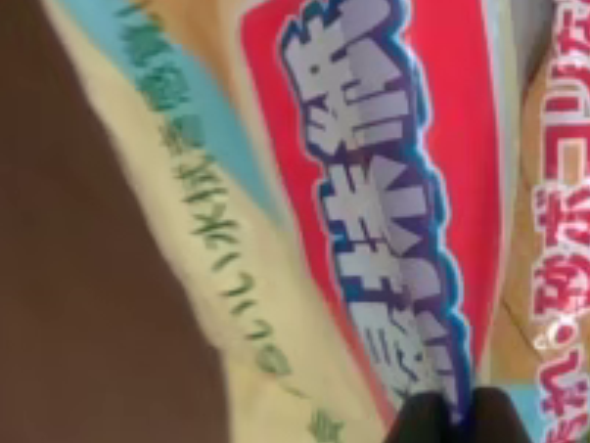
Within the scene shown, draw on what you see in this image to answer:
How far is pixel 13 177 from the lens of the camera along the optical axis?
1.751 feet

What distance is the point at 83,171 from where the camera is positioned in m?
0.545

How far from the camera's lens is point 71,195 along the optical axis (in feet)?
1.776

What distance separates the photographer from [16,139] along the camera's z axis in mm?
538

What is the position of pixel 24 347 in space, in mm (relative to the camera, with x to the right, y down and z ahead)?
(-132, 62, 522)

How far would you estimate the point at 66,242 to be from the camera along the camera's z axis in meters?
0.537

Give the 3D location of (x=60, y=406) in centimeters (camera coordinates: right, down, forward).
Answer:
(-11.5, 9.1, 52.4)

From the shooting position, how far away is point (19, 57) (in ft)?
1.788

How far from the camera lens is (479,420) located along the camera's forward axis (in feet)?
0.279

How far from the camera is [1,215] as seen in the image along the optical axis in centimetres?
52.8

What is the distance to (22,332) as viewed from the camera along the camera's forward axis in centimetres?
52.2

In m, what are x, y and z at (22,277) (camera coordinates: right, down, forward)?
(-0.136, 0.027, 0.527)
